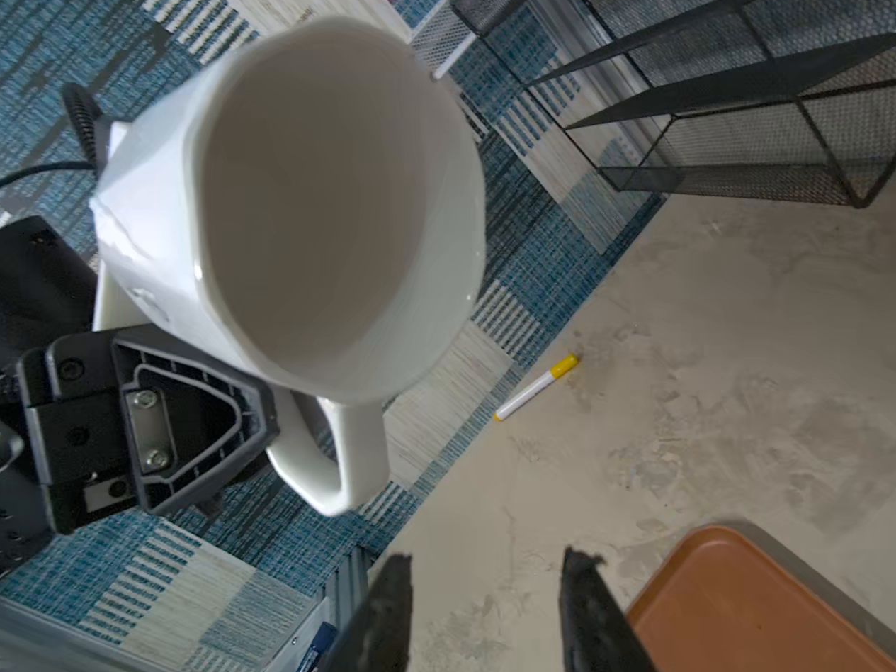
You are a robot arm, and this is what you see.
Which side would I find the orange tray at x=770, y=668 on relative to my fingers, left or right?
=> Right
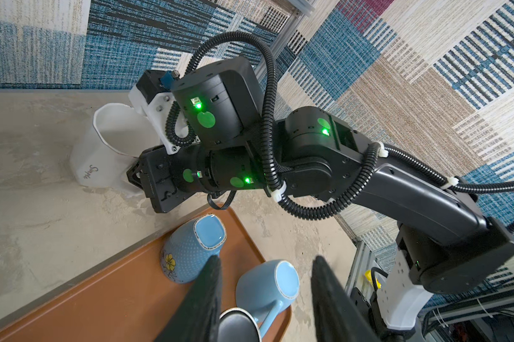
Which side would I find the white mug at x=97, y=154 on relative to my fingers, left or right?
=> Left
